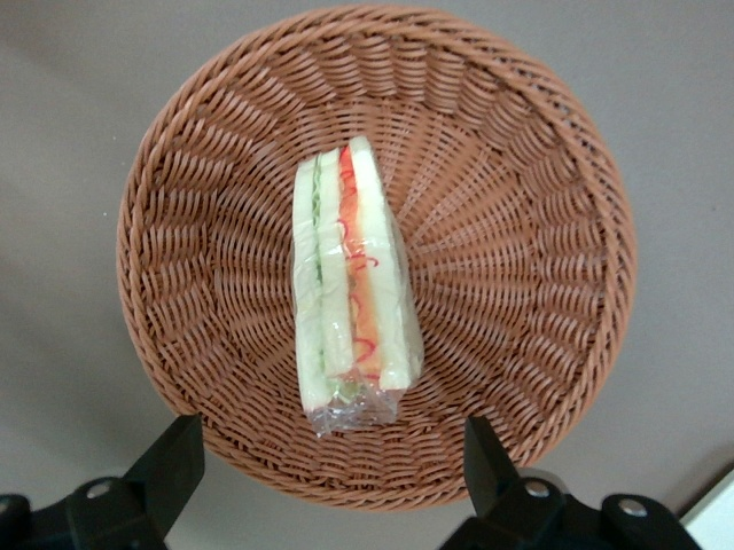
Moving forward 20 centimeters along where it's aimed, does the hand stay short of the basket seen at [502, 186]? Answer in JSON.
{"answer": false}
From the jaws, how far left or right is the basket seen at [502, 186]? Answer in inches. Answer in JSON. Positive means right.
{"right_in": 3.7}
